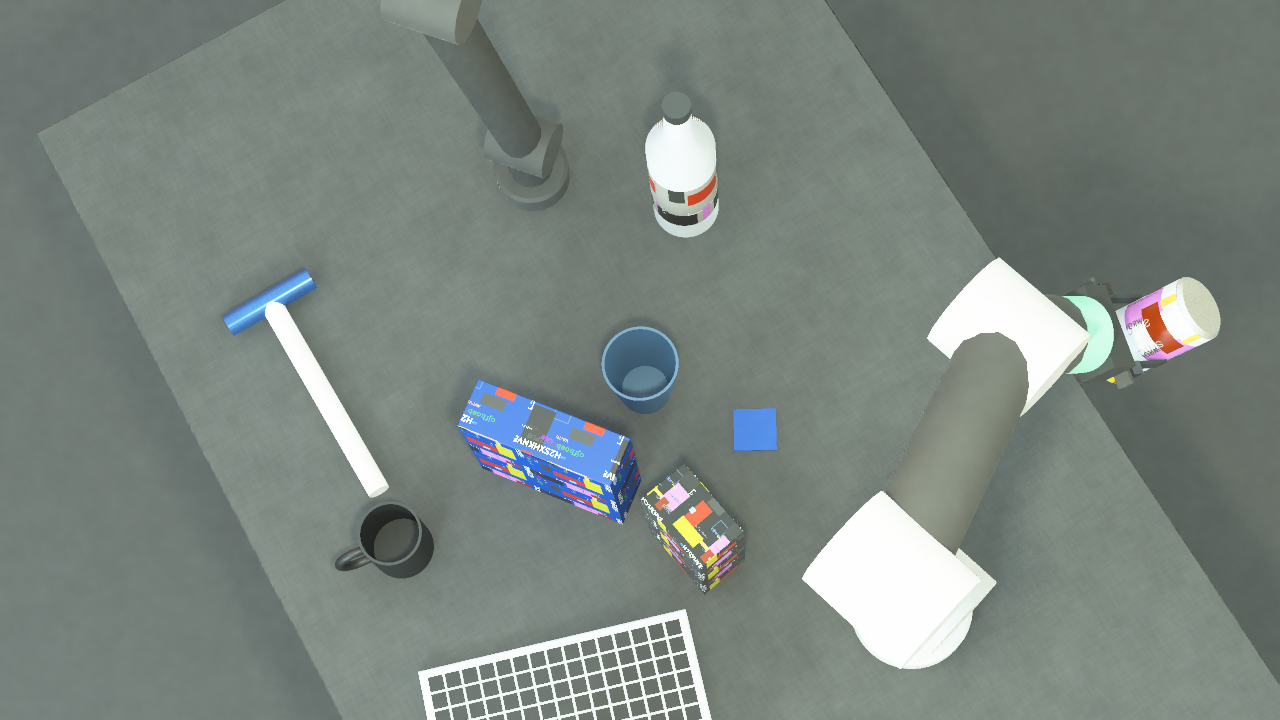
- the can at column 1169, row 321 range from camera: 1.93 metres
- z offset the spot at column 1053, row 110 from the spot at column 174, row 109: 0.69 metres
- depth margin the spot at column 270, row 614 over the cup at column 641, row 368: 0.67 metres
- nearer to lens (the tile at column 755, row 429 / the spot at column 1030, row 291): the spot at column 1030, row 291
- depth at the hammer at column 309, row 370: 2.29 metres
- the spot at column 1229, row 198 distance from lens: 3.05 metres
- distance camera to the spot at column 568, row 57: 2.40 metres
